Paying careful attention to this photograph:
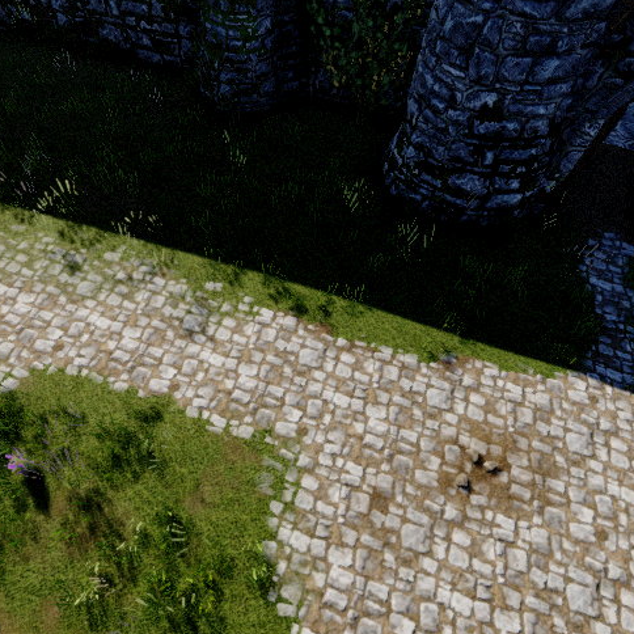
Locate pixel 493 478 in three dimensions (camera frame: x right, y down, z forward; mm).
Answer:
(3260, 3073, 8030)

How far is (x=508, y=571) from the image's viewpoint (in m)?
7.16

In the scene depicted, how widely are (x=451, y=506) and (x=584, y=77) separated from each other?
9.48m

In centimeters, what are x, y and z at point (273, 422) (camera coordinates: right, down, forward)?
(-90, 212, 814)

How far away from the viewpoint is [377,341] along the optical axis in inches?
373

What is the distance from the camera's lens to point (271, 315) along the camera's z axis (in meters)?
9.59

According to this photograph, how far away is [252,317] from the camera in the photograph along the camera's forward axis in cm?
951

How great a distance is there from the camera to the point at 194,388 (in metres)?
8.36

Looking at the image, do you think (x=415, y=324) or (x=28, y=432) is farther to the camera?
(x=415, y=324)

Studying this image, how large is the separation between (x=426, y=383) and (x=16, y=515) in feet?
26.2

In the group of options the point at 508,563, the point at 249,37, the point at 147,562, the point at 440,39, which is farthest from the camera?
the point at 249,37

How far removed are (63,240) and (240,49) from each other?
7.64 m

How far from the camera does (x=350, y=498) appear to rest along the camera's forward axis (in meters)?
7.51

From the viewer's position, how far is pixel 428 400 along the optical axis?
8799 millimetres

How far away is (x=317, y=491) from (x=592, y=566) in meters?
4.80

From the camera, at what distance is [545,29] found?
882cm

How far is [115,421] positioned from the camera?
24.6ft

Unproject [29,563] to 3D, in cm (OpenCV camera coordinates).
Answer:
(-479, 412, 629)

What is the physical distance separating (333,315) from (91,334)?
545 centimetres

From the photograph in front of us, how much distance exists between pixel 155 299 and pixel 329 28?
32.8ft

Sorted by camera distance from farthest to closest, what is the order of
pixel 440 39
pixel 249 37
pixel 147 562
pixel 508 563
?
pixel 249 37, pixel 440 39, pixel 508 563, pixel 147 562

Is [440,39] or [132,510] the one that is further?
[440,39]

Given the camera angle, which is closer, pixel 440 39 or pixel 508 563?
pixel 508 563
